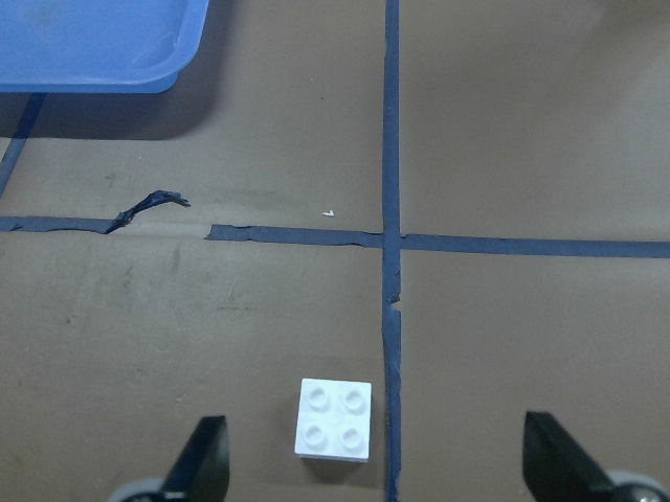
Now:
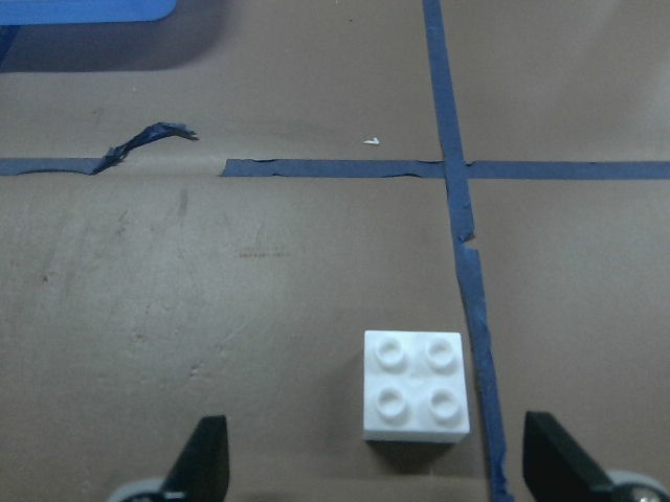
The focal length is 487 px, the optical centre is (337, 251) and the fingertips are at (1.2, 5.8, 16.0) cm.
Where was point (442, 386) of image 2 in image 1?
[352, 423]
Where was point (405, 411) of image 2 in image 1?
[324, 441]
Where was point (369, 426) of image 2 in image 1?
[298, 450]
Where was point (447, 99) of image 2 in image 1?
[393, 177]
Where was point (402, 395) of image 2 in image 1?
[323, 429]
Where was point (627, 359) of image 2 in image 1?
[500, 403]
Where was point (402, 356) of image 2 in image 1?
[326, 399]
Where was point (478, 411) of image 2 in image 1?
[384, 440]
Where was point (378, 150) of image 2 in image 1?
[332, 221]
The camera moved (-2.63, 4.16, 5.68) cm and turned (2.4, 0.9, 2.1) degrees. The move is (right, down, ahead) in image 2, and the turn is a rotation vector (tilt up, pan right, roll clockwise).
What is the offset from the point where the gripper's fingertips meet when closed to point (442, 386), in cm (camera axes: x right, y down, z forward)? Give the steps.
In image 1: (352, 423)
Lens distortion: small
Without the rotation = (352, 423) rotated by (-2.4, -0.9, -2.1) degrees = (351, 446)
Disparity in x = 351 - 442 = -91 px
Pixels from centre = 351 - 337 = 14 px
Depth = (focal length * move right - pixels from centre * move ahead) / disparity = (487 * (-2.63) - 14 * 5.68) / (-91) = (-1280.81 - 79.52) / (-91) = -1360.33 / (-91) = 14.9 cm
Right of the camera = (x - centre x) * depth / focal length = (442 - 337) * 14.9 / 487 = 3.2 cm
Down from the camera = (y - centre y) * depth / focal length = (386 - 251) * 14.9 / 487 = 4.1 cm
Offset = (right, down, depth) - fingertips = (3.2, 4.1, 14.9) - (1.2, 5.8, 16.0) = (2.0, -1.7, -1.1) cm
If I closed now, would that point be between the fingertips? maybe
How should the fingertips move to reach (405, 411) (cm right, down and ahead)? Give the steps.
In image 1: (324, 441)
Lens distortion: small
Without the rotation = (324, 441) rotated by (-2.4, -0.9, -2.1) degrees = (324, 465)
Disparity in x = 324 - 405 = -81 px
Pixels from centre = 324 - 337 = -13 px
Depth = (focal length * move right - pixels from centre * move ahead) / disparity = (487 * (-2.63) - (-13) * 5.68) / (-81) = (-1280.81 - (-73.84)) / (-81) = -1206.97 / (-81) = 14.9 cm
Right of the camera = (x - centre x) * depth / focal length = (405 - 337) * 14.9 / 487 = 2.1 cm
Down from the camera = (y - centre y) * depth / focal length = (411 - 251) * 14.9 / 487 = 4.9 cm
Offset = (right, down, depth) - fingertips = (2.1, 4.9, 14.9) - (1.2, 5.8, 16.0) = (0.9, -0.9, -1.1) cm
If I closed now, would that point be between the fingertips? yes
